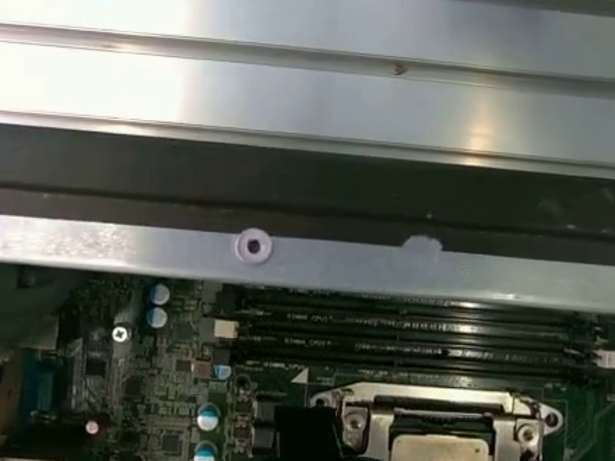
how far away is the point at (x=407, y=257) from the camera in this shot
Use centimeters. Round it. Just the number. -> 8
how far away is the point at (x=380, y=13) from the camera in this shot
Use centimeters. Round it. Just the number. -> 26
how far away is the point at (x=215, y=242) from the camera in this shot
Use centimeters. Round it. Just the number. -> 7
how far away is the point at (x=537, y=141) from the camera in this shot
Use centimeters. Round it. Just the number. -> 27
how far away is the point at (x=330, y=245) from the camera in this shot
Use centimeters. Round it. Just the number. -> 8
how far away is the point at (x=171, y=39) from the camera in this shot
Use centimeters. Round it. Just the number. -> 25
